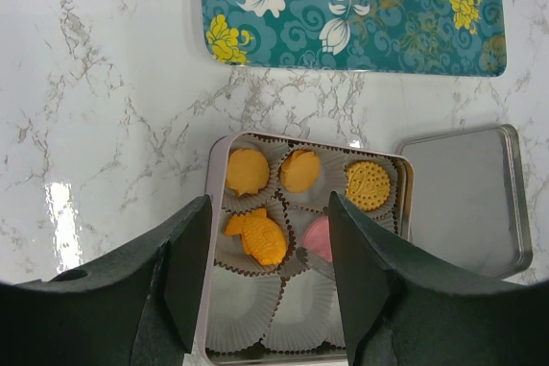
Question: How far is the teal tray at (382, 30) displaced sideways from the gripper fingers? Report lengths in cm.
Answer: 12.2 centimeters right

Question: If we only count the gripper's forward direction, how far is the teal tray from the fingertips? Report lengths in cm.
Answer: 28.5 centimeters

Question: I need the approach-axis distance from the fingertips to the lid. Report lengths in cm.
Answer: 15.9 centimeters

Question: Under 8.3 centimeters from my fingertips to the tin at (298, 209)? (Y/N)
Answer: N

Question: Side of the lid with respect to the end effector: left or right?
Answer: right

